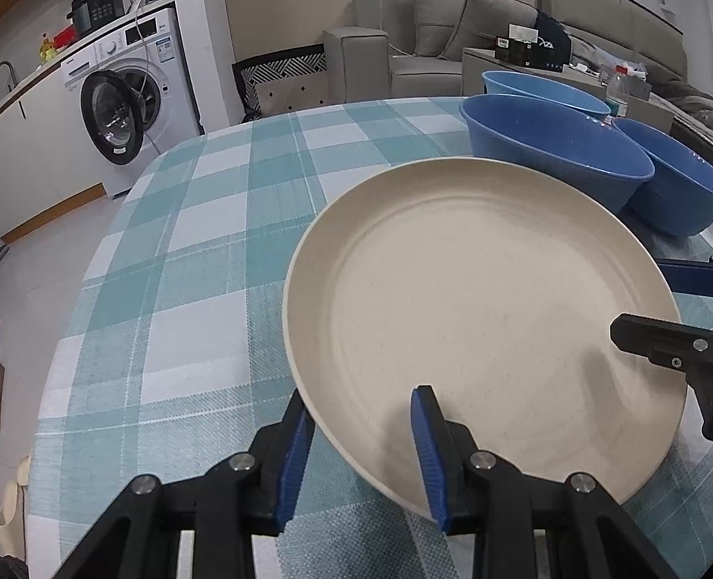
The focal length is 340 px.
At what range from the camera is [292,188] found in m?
0.319

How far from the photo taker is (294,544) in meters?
0.116

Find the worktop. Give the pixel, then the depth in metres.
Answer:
(190,285), 0.235 metres

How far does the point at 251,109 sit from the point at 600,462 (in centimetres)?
215.3

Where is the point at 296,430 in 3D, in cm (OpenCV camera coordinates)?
(-1.8, 4.1, 9.2)

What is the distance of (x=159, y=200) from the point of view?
344 mm

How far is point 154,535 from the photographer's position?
48 mm

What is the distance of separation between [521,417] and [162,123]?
1.685m

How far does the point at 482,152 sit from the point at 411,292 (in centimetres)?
12.9

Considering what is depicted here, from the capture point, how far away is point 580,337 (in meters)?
0.149

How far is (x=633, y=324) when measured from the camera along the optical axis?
0.373 feet

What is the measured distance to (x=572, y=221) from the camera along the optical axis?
0.178m

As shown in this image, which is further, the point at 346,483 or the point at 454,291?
the point at 454,291

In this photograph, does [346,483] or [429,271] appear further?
[429,271]

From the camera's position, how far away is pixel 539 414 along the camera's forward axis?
12.7cm

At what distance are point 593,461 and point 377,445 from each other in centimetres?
9.6

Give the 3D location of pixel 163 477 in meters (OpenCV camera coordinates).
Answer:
(-0.103, 0.097, 0.136)

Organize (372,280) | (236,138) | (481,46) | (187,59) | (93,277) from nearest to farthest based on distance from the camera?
(372,280), (93,277), (236,138), (187,59), (481,46)
